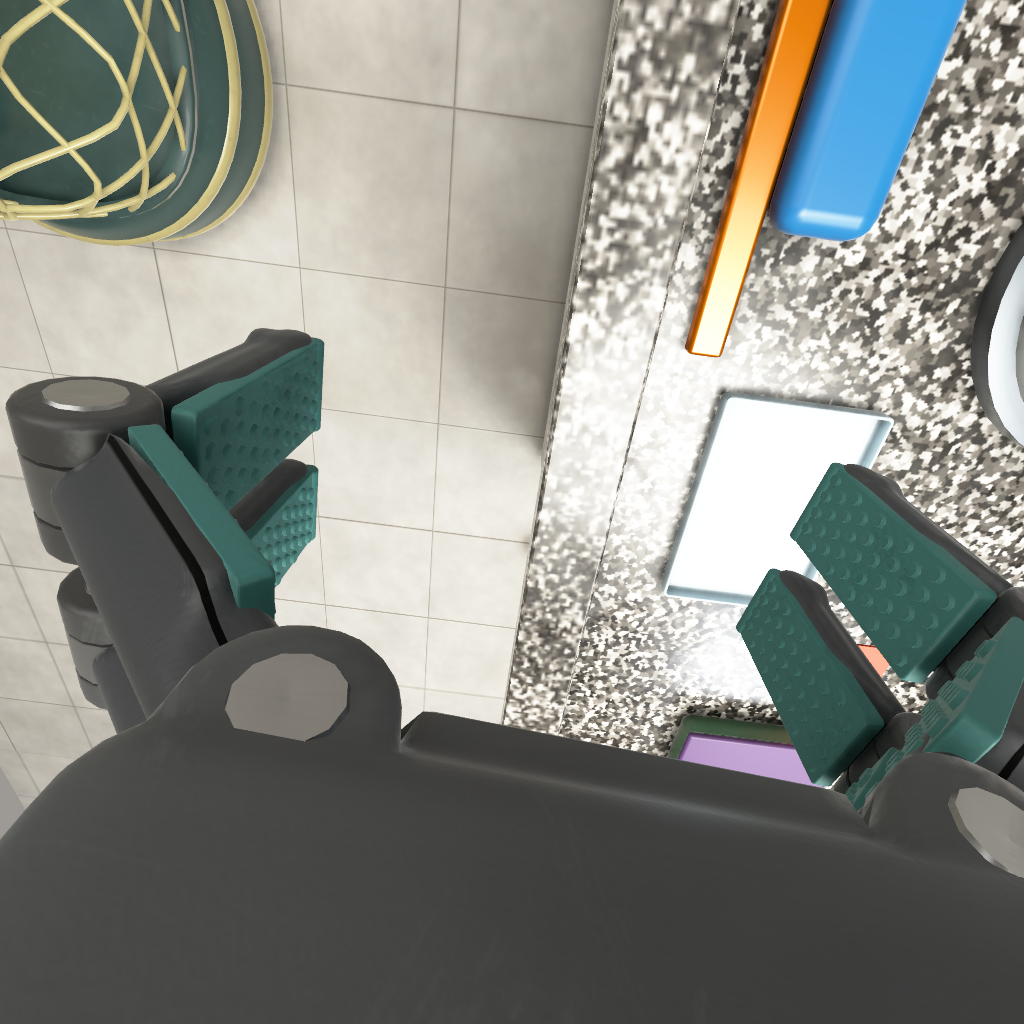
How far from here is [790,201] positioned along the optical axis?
0.835ft

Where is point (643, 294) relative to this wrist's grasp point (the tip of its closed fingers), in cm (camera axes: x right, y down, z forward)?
(5.8, -11.1, 15.4)

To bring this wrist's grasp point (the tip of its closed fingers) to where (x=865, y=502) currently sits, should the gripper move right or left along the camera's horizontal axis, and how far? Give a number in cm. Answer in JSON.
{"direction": "right", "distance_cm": 6.0}

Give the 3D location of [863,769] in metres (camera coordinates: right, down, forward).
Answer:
(0.064, 0.047, 0.099)

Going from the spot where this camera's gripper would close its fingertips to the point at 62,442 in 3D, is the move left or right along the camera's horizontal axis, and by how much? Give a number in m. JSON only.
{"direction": "left", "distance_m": 0.063}

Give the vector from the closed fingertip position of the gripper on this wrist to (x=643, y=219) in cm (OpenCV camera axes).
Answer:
(5.4, -14.1, 13.7)

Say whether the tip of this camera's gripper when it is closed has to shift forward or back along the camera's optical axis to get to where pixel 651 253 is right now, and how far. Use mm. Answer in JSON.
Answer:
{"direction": "forward", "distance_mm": 144}

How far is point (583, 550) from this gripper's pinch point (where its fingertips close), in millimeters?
241

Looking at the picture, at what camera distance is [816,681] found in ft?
0.362

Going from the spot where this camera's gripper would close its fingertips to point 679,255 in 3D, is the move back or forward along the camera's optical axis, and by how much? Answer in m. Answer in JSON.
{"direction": "forward", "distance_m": 0.162}

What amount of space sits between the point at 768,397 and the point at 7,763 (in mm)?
2871

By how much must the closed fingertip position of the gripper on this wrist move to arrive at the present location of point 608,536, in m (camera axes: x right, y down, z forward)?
(0.058, 0.020, 0.253)

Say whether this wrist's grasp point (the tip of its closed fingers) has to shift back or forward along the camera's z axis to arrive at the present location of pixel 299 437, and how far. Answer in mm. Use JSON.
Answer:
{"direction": "back", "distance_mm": 19}

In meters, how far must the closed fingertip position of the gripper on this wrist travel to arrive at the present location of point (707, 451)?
0.239

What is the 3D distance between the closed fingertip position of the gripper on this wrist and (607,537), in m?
0.239

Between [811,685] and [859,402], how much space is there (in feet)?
0.915

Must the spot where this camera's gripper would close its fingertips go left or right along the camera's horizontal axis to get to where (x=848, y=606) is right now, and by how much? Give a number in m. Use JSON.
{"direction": "right", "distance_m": 0.056}

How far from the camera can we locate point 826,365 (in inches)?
12.41

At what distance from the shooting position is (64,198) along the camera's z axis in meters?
0.867

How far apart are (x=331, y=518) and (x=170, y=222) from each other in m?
0.714
